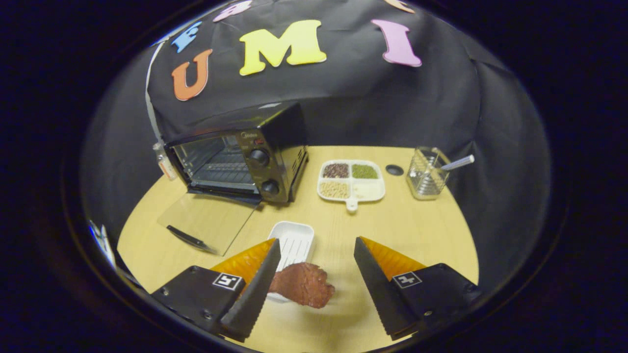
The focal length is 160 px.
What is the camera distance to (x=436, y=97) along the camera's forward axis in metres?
0.428

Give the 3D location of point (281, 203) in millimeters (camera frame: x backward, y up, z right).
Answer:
(-347, -64, -84)

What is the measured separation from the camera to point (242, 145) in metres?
0.234

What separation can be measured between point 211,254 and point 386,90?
77.4 centimetres

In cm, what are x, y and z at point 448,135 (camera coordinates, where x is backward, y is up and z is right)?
(-52.5, 24.0, 61.6)

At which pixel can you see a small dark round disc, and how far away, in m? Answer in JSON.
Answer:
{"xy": [394, 170], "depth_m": 0.397}

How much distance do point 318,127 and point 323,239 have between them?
489 millimetres

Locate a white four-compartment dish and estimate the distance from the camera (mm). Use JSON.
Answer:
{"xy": [351, 181], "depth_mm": 365}

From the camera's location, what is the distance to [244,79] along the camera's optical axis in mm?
471

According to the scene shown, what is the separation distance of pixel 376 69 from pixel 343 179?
0.495 meters

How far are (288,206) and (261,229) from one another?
0.280 feet

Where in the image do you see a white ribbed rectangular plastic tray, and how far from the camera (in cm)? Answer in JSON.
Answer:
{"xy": [294, 240], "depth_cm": 24.9}

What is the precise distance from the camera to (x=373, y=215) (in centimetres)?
29.6

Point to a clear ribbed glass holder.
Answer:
(427, 174)

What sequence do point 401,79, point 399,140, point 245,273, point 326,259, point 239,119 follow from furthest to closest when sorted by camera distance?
1. point 399,140
2. point 401,79
3. point 239,119
4. point 326,259
5. point 245,273

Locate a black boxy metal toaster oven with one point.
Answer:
(241, 155)

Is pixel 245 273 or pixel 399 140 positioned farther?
pixel 399 140

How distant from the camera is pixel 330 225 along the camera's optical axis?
0.289m

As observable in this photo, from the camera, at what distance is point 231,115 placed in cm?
33.0

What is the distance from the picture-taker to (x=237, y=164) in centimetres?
42.6

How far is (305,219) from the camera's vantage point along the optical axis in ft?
1.002

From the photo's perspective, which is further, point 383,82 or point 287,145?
point 383,82
